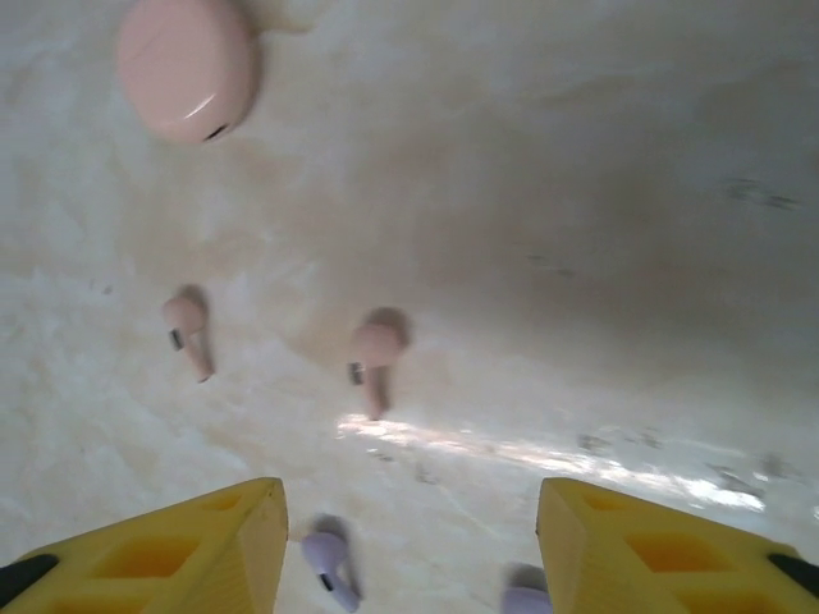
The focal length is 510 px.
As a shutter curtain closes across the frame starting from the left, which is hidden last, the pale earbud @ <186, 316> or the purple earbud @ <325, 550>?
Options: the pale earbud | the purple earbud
the purple earbud
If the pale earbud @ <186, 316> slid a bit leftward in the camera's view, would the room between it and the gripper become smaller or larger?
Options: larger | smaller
larger
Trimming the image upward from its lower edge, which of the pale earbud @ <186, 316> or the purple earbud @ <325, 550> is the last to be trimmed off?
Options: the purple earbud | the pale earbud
the pale earbud
